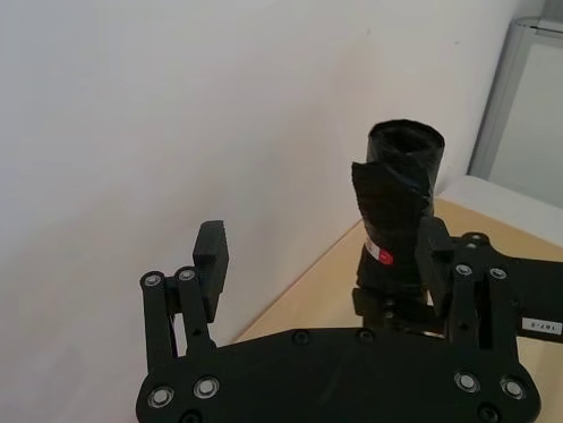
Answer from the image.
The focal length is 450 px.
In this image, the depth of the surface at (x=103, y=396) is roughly 0.271 metres.
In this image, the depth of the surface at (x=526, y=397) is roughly 0.103 metres.
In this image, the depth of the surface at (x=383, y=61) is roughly 0.398 metres.
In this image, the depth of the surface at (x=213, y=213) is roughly 0.290 metres.
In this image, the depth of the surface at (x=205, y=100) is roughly 0.244 metres.
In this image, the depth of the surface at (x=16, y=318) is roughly 0.203 metres.
